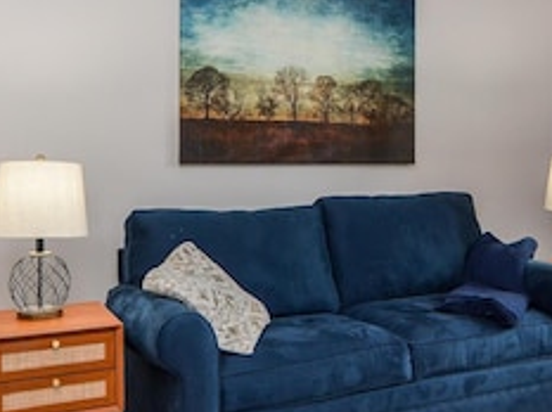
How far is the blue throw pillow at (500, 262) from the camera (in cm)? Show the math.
Endpoints: (470, 246), (533, 259)
True size ≈ 28.8 cm
Size in pixels = √((533 - 470)² + (259 - 246)²) = 64 px
Focal length ≈ 760 px
Depth = focal length · true size / size in pixels = 760 · 28.8 / 64 = 342.0 cm
